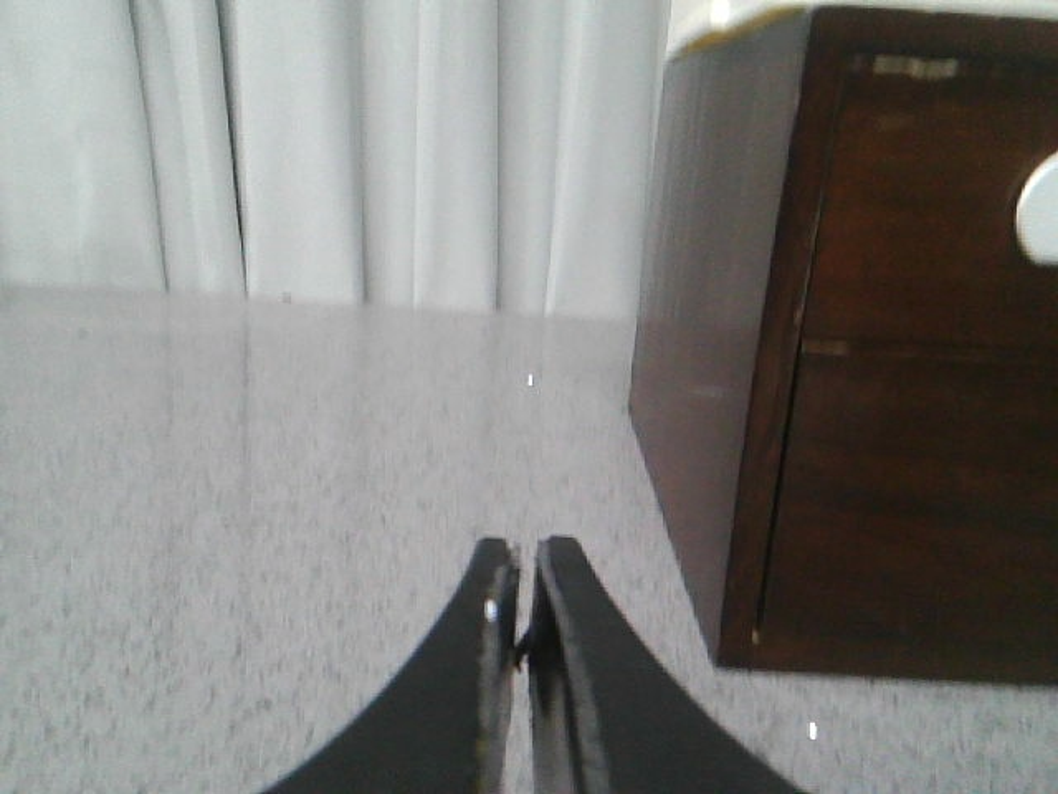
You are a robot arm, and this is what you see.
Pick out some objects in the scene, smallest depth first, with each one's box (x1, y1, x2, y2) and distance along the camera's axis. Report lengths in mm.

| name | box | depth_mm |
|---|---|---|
| dark brown wooden cabinet | [630, 8, 1058, 682] | 254 |
| white curtain | [0, 0, 668, 316] | 703 |

